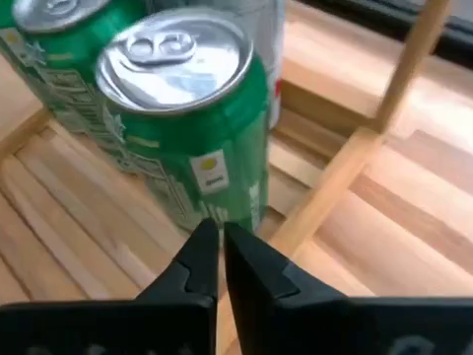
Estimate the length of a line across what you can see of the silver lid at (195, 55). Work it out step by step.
Real size ~ 5.5 cm
Edges: (97, 80), (252, 42)
Size in pixels = sqrt((252 - 97)**2 + (80 - 42)**2) = 160 px
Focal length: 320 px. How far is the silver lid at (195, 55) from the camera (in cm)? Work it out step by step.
Depth = focal length * real size / size in pixels = 320 * 5.5 / 160 = 11.0 cm
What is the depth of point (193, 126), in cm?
10.6
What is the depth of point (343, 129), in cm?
23.1
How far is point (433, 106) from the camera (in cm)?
22.8
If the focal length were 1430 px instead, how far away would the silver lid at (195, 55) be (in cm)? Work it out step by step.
Depth = focal length * real size / size in pixels = 1430 * 5.5 / 160 = 49.2 cm
